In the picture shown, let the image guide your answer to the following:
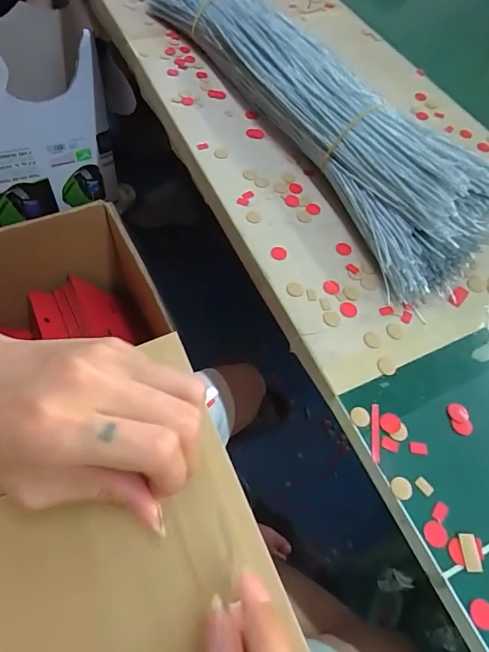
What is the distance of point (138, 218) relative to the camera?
54.36 inches

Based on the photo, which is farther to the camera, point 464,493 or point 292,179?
point 292,179

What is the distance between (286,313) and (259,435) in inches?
30.40

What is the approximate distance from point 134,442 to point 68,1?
38.23 inches

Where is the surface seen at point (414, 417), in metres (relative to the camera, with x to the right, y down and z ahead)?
(0.120, 0.064, 0.302)

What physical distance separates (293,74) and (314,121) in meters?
0.059

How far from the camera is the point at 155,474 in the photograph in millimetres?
156

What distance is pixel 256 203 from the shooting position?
37.8 cm

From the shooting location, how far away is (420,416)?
304mm

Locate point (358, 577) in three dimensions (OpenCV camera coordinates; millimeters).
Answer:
(215, 480, 826)

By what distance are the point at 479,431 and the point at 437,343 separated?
69mm

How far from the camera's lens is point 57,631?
177mm

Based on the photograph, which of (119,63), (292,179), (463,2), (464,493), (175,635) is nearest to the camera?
(175,635)

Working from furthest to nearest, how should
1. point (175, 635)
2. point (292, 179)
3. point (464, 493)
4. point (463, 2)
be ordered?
point (463, 2), point (292, 179), point (464, 493), point (175, 635)

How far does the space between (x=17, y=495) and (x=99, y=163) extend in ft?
2.554

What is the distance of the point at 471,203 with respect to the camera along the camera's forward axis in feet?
1.126

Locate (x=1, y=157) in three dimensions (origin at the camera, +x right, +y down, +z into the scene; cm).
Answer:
(-45.1, -31.4, 70.9)

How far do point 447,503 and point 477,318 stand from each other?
0.504 feet

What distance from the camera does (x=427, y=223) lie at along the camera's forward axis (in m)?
0.323

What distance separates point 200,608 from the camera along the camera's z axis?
17.8 cm

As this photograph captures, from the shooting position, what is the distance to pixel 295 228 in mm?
368

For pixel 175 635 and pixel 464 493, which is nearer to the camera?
pixel 175 635
